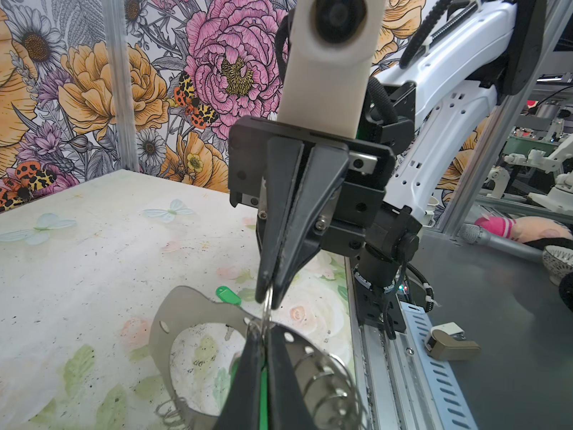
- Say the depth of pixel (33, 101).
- 0.503 m
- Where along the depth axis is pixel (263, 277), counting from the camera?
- 0.093 m
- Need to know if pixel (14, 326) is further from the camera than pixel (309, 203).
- Yes
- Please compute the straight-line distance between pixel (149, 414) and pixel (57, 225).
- 0.432 m
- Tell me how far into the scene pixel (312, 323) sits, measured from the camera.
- 0.371 m
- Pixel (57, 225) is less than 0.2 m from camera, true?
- No
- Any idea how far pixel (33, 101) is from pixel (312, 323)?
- 0.751 m
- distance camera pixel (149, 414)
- 0.237 m
